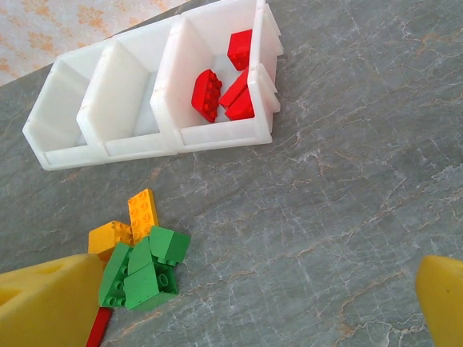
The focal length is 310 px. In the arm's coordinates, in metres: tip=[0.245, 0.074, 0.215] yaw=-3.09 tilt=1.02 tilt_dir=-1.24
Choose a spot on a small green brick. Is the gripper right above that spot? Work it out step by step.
Small green brick: at (110, 297)
Where the gripper would land: (361, 304)
Error right in the picture: about -0.244 m
Error up in the picture: about 0.011 m
Picture right, in the arm's axes = (cos(yaw), sin(yaw)) = (cos(-3.09), sin(-3.09)) = (-0.999, -0.052)
Picture up, in the arm's axes = (-sin(yaw), cos(yaw)) = (0.052, -0.999)
Move = error right * picture right + error up * picture up = -0.244 * (-0.999, -0.052) + 0.011 * (0.052, -0.999) = (0.244, 0.002) m
Goal = tip + move = (0.245, 0.074) + (0.244, 0.002) = (0.489, 0.076) m
Length of the move = sqrt(0.244^2 + 0.002^2) = 0.244 m
Lined up (within 0.02 m)? 0.244 >= 0.02, so no
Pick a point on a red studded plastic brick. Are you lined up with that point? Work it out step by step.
Red studded plastic brick: at (206, 89)
Where the gripper would land: (361, 304)
Error right in the picture: about -0.144 m
Error up in the picture: about 0.244 m
Picture right, in the arm's axes = (cos(yaw), sin(yaw)) = (cos(-3.09), sin(-3.09)) = (-0.999, -0.052)
Picture up, in the arm's axes = (-sin(yaw), cos(yaw)) = (0.052, -0.999)
Move = error right * picture right + error up * picture up = -0.144 * (-0.999, -0.052) + 0.244 * (0.052, -0.999) = (0.157, -0.236) m
Goal = tip + move = (0.245, 0.074) + (0.157, -0.236) = (0.402, -0.162) m
Length of the move = sqrt(0.157^2 + (-0.236)^2) = 0.283 m
Lined up (within 0.02 m)? 0.283 >= 0.02, so no
